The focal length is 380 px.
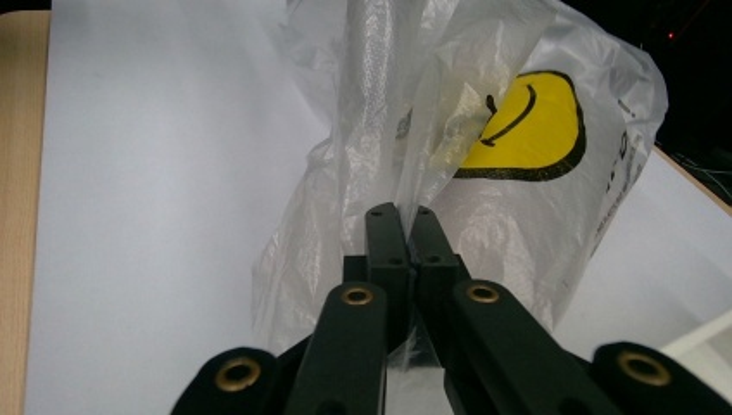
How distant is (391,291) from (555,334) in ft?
0.654

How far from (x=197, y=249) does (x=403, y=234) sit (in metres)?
0.167

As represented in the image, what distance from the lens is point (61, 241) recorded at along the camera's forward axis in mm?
208

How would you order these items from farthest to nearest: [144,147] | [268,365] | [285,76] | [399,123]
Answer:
[285,76] > [144,147] > [399,123] > [268,365]

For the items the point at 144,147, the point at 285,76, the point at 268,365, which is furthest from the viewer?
the point at 285,76

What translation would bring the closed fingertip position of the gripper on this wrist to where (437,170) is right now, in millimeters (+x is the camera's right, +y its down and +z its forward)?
(19, -21, 33)

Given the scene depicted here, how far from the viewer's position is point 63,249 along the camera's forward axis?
0.206m

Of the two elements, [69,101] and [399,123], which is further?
[69,101]

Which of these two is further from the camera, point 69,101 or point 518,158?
point 69,101

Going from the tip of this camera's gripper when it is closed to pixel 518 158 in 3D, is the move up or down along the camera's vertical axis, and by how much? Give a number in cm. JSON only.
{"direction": "up", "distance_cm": 2.8}

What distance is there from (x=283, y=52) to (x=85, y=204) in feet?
0.708

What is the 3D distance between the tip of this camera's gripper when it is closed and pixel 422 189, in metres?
0.033

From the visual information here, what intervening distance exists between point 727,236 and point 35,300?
491 mm

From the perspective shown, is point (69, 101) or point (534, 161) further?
point (69, 101)

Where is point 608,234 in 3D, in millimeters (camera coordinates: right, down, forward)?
(191, 21, 292)

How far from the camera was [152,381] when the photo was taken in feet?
0.580

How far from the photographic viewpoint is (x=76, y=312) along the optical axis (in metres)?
0.188

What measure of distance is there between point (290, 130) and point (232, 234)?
10.3 centimetres

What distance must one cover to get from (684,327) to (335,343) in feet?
0.983

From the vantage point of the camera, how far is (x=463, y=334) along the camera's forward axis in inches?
2.59

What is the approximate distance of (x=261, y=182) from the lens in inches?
10.21

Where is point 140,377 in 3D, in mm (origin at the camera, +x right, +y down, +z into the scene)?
(-107, 81, 177)

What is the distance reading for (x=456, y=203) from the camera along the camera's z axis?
0.510ft

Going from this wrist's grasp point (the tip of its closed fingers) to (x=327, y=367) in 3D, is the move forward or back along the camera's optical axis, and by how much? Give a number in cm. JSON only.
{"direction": "back", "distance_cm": 5.8}

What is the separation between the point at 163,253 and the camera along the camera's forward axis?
0.215 m

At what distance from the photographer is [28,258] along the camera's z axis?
20.0 cm

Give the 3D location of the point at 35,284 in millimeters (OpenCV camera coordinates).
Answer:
(-170, 40, 192)
